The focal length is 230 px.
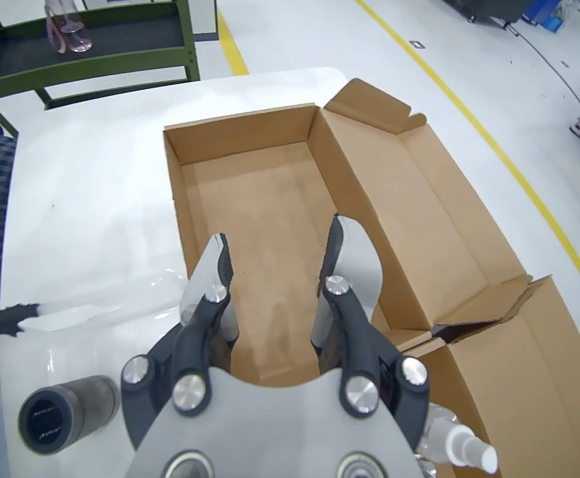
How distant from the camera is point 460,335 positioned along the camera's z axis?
0.218 m

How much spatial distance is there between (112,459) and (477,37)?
147.94 inches

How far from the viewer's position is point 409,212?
0.303 meters

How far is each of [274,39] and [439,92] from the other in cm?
123.4

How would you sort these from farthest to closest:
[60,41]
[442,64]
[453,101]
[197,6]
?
[442,64], [453,101], [197,6], [60,41]

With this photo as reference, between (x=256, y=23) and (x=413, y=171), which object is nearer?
(x=413, y=171)

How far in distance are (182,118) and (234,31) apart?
5.623 ft

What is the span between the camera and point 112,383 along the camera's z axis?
0.229 metres

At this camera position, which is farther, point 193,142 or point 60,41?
point 60,41

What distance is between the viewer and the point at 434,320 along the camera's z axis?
0.227m

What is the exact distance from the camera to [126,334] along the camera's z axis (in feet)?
0.821

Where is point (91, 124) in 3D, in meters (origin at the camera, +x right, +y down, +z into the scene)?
(-0.324, -0.185, 0.346)

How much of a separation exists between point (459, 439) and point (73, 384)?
31.0cm

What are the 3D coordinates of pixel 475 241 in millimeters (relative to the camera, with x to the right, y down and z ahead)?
(295, 4, 359)

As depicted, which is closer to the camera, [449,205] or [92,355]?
[92,355]

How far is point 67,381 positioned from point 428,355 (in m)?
0.391

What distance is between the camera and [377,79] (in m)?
1.517

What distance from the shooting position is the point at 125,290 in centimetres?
26.6

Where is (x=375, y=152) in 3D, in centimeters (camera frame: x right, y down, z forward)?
(12.4, -12.7, 33.6)

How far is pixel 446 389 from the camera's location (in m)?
0.230

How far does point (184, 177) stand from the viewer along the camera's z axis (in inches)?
12.85

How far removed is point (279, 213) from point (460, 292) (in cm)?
25.3

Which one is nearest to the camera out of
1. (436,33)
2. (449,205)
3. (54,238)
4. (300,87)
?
(54,238)
